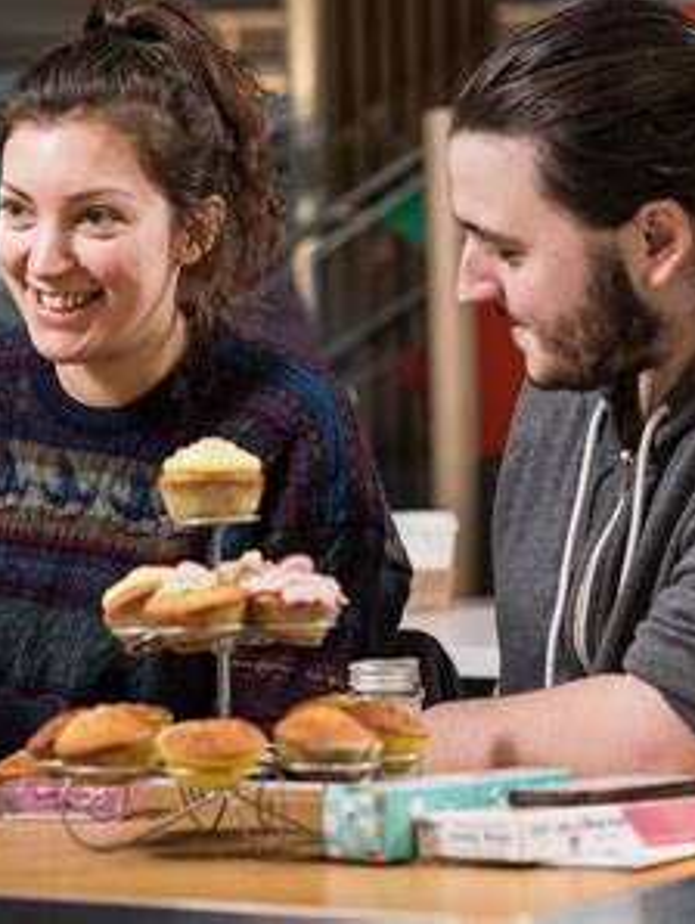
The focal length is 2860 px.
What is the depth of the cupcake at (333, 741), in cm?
191.4
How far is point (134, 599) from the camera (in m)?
1.984
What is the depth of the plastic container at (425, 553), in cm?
404.7
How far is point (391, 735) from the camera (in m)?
1.967
